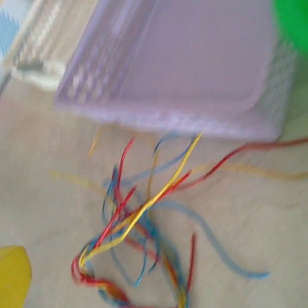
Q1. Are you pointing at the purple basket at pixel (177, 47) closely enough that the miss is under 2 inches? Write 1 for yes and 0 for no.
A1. 1

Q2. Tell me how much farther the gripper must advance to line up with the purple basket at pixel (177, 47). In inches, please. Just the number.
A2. 13.4

